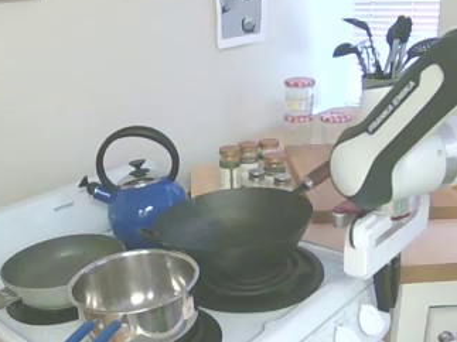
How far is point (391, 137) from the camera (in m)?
0.587
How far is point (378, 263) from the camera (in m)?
0.777
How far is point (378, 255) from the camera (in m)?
0.773
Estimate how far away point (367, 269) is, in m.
0.756
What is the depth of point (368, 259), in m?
0.754
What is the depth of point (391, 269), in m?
0.826
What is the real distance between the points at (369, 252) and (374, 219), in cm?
4.6
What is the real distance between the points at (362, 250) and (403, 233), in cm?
11.3
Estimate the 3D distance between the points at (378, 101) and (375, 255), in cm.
20.9
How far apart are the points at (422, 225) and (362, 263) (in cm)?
17.4
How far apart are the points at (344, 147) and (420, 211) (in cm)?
27.3
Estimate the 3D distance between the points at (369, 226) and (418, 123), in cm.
22.6
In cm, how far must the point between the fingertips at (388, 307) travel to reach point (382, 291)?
3.7
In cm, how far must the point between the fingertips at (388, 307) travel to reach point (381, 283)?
5.3
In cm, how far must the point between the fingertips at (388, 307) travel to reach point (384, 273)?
7.4
